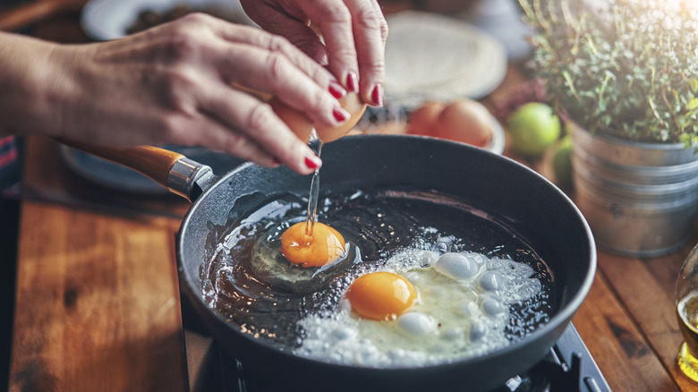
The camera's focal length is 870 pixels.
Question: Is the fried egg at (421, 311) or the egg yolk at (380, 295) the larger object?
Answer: the fried egg

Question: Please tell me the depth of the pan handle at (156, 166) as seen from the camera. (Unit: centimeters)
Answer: ~50.7 centimeters

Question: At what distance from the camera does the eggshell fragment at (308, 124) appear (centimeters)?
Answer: ~44.2 centimeters

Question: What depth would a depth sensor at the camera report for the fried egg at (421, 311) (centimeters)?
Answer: ~47.7 centimeters

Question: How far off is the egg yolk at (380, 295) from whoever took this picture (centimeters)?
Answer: ~47.3 centimeters

